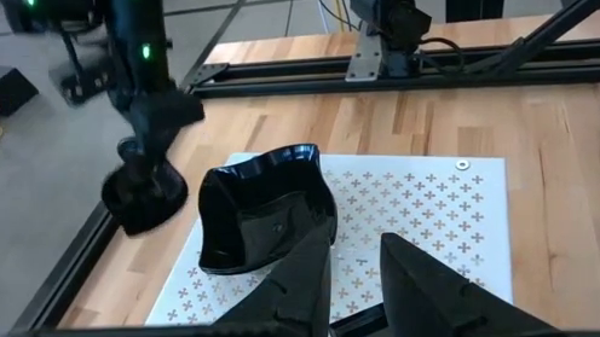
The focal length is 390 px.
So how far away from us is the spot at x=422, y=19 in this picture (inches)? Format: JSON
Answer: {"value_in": 20.7}
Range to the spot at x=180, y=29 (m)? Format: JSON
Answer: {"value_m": 3.100}
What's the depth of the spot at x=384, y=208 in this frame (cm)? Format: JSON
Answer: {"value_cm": 27.7}
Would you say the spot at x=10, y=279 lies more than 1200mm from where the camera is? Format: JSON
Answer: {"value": true}
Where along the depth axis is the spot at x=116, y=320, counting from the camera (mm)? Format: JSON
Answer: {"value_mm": 458}
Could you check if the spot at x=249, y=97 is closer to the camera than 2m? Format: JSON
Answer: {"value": true}
